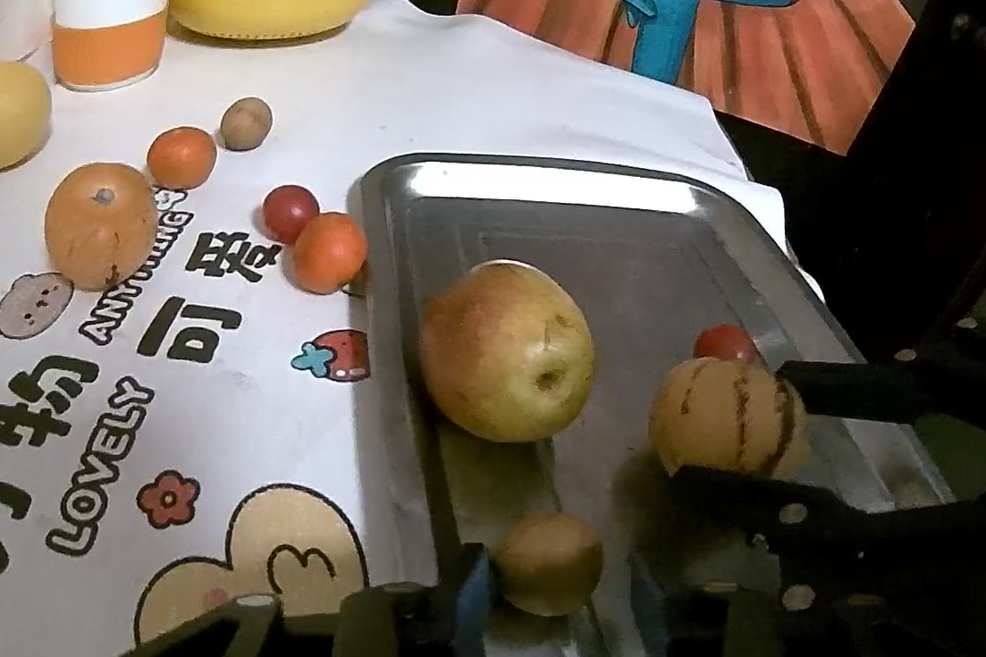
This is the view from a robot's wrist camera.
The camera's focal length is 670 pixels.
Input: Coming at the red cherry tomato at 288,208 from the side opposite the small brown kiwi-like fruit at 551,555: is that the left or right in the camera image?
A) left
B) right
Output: A)
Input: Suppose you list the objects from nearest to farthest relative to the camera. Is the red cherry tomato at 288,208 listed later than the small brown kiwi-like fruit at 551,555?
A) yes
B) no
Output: A)
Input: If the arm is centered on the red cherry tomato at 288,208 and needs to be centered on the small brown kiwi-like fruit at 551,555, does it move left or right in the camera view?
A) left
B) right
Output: B)
